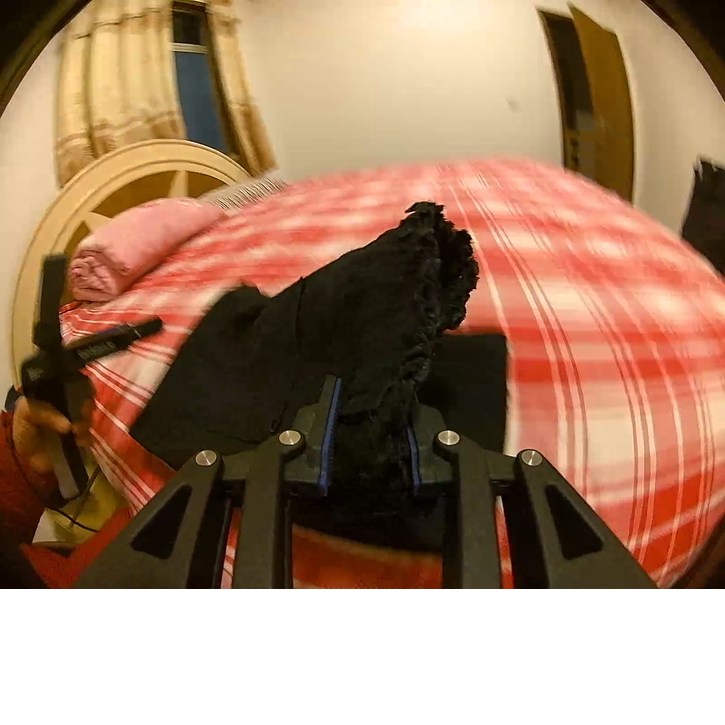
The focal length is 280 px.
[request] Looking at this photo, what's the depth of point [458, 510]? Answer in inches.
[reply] 1.9
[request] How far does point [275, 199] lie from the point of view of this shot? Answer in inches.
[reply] 44.7
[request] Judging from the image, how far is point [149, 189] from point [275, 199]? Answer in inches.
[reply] 27.7
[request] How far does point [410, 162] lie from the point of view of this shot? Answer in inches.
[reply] 77.8
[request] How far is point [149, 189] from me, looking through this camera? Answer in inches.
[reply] 38.6
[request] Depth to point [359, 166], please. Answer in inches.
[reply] 79.9
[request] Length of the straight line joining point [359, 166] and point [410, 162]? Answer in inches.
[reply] 16.4
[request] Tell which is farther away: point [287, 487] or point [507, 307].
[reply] point [507, 307]
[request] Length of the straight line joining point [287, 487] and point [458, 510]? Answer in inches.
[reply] 1.7
